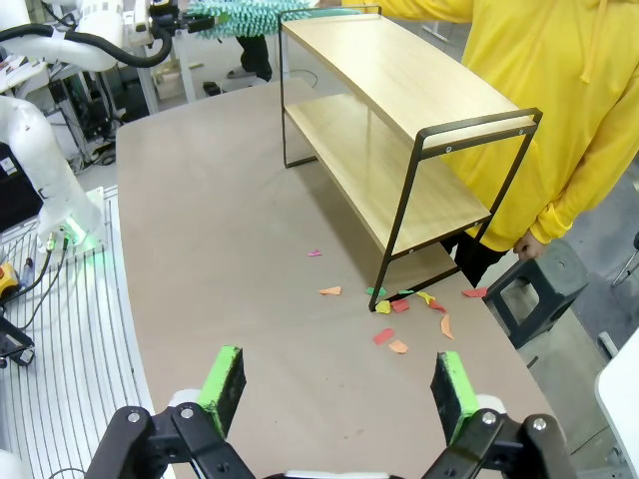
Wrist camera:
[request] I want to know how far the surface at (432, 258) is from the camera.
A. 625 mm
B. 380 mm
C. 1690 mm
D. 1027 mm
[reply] A
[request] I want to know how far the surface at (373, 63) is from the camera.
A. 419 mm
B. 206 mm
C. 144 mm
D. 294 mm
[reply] A
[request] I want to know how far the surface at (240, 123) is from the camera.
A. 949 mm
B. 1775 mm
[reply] A
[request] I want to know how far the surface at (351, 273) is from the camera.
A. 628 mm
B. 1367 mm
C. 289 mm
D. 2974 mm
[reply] A
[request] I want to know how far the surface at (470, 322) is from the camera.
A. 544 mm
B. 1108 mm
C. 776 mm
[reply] A
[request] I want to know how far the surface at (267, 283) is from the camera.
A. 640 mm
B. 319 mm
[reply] A
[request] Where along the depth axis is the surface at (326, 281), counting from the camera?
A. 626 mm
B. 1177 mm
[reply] A
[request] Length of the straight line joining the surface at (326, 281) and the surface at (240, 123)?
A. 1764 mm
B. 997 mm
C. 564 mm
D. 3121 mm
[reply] C
